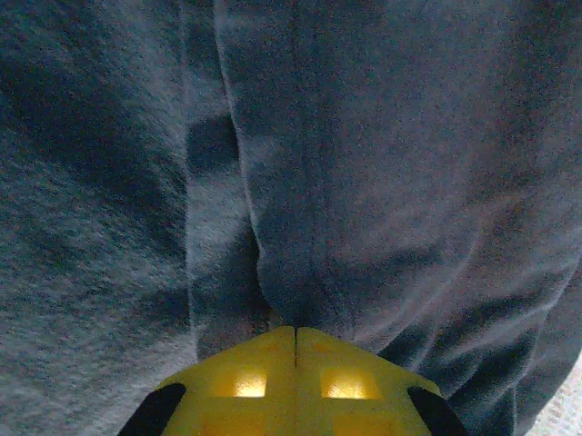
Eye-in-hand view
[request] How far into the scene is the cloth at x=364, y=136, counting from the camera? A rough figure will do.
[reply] ~10 cm
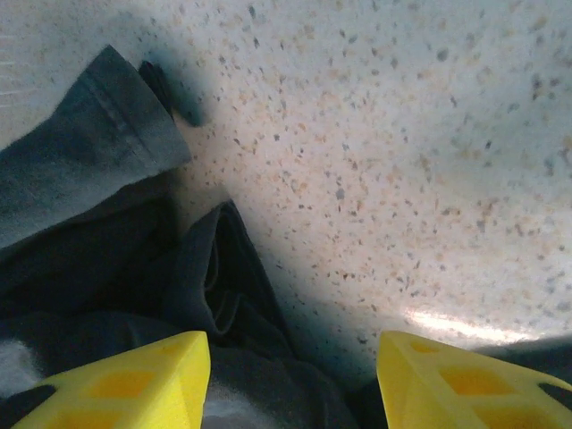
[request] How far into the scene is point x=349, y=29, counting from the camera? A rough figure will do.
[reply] ~12 cm
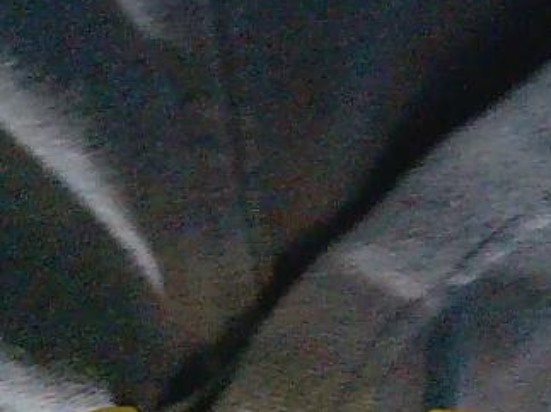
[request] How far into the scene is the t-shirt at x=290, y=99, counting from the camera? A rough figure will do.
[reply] ~8 cm
